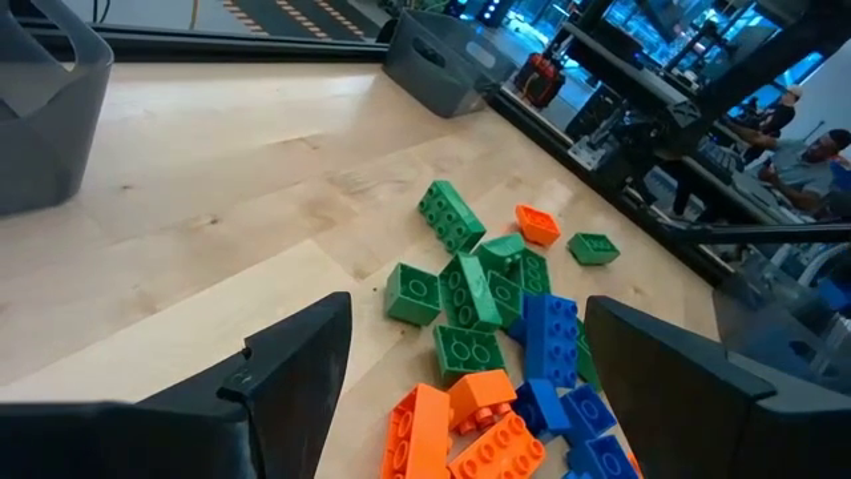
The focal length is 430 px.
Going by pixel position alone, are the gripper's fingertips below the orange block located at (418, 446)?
no
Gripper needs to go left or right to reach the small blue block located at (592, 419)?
right
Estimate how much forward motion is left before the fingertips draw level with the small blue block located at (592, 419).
13.5 cm
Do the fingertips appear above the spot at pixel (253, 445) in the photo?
yes
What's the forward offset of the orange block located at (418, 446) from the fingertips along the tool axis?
5.8 cm
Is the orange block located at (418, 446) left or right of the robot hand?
left
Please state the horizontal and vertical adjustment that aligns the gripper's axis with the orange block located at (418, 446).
1.5 cm to the left, 10.0 cm down
